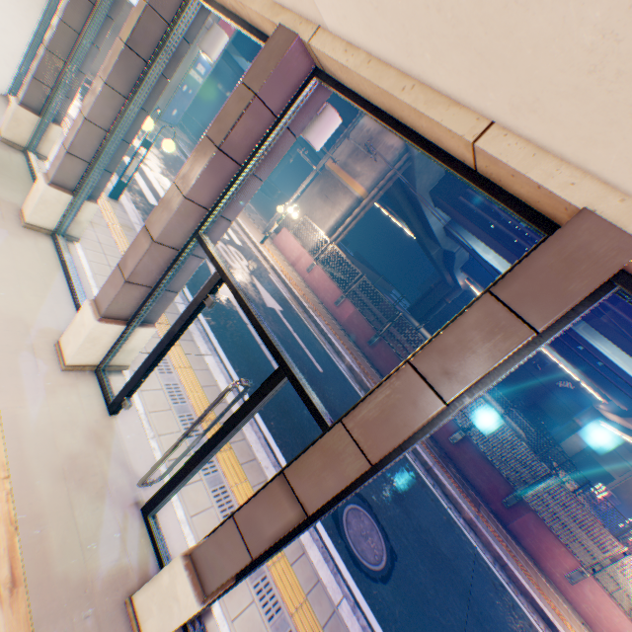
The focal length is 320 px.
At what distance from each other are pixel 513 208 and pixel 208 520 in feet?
13.9

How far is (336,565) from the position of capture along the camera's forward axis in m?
4.70

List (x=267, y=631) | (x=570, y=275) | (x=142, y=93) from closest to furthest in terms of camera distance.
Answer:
(x=570, y=275) → (x=267, y=631) → (x=142, y=93)

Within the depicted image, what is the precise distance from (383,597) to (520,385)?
5102 cm

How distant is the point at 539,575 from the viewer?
9258mm

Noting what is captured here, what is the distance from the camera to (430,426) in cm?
202

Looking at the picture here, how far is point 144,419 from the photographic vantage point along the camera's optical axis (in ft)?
13.1

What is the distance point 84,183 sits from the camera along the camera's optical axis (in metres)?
4.96

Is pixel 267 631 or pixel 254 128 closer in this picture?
pixel 254 128

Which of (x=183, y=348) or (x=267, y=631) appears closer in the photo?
(x=267, y=631)

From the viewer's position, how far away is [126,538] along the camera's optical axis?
9.74ft

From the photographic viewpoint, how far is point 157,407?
14.0ft

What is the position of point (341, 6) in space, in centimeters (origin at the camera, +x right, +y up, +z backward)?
(16, 203, -207)

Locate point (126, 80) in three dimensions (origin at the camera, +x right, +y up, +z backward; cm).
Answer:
(-266, 331, -444)

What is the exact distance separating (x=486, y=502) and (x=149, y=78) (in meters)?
13.8

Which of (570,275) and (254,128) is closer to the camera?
(570,275)

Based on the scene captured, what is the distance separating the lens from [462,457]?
10.9 metres

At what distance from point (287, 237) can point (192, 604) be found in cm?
1504

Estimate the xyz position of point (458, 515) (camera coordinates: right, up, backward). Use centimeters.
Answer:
(400, -561, -886)

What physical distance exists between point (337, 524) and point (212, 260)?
4810mm

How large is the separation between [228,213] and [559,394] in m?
54.7

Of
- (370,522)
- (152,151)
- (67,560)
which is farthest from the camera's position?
(152,151)

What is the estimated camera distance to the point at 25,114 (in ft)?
20.1
